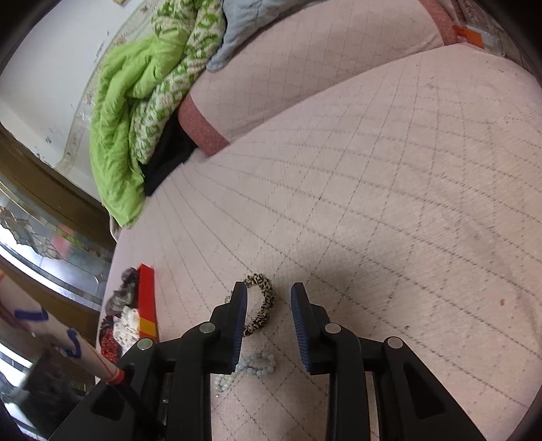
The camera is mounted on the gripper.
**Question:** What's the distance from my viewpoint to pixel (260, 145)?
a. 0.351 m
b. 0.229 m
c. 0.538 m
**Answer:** a

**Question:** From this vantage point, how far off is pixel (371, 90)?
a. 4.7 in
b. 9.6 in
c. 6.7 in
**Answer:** b

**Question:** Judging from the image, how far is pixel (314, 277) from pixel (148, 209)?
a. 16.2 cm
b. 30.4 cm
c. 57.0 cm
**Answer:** c

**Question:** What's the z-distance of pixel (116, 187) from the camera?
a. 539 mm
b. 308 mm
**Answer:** a

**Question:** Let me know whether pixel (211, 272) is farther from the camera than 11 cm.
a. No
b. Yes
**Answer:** b

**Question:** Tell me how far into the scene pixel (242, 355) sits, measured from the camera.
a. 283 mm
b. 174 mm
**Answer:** b

